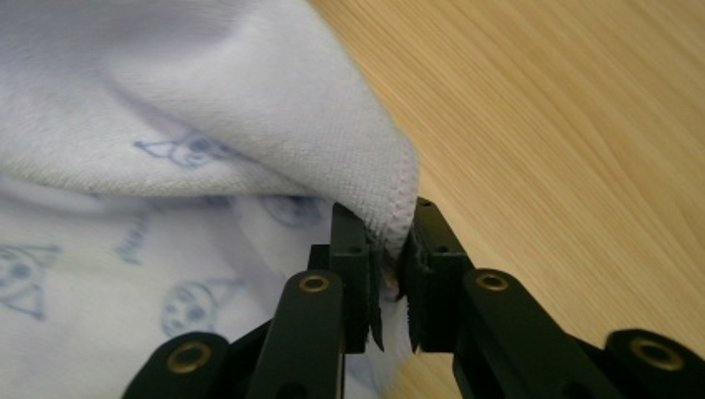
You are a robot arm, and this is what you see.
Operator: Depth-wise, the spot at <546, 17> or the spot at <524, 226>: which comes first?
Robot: the spot at <524, 226>
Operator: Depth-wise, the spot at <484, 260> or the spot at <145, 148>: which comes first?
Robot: the spot at <145, 148>
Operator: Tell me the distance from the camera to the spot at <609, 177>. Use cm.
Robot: 18.4cm
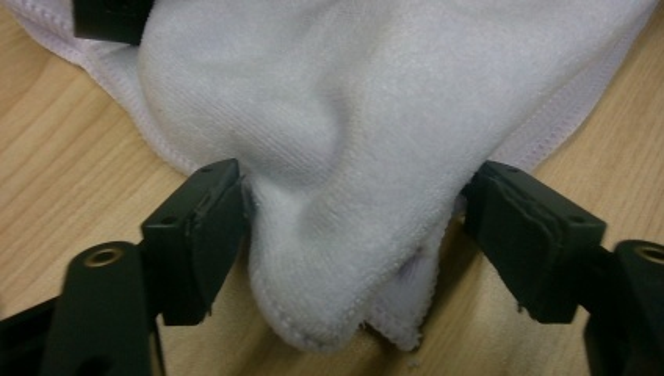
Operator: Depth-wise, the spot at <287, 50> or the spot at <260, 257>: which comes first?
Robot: the spot at <260, 257>
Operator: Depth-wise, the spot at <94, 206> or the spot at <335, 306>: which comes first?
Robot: the spot at <335, 306>
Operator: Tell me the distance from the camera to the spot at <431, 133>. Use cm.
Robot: 8.3cm
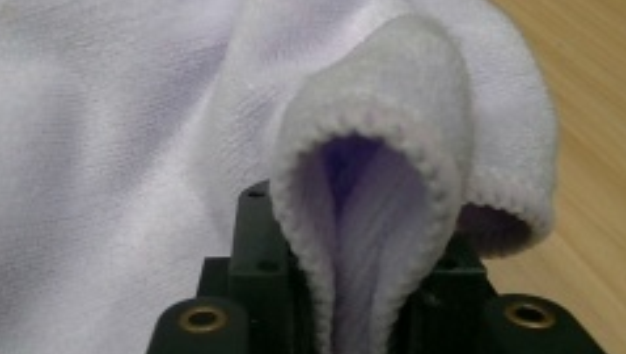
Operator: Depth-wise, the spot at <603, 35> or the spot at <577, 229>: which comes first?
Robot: the spot at <577, 229>
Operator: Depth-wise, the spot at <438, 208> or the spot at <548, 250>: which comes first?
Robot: the spot at <438, 208>
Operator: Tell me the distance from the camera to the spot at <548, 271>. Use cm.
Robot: 24.4cm
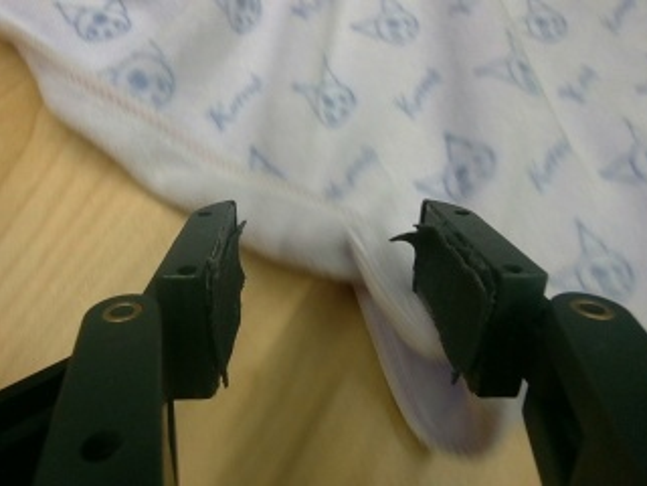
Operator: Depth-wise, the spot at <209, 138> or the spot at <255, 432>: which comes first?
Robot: the spot at <255, 432>
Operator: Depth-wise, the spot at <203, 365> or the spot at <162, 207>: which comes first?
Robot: the spot at <203, 365>
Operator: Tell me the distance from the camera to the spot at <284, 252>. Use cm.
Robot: 12.7cm
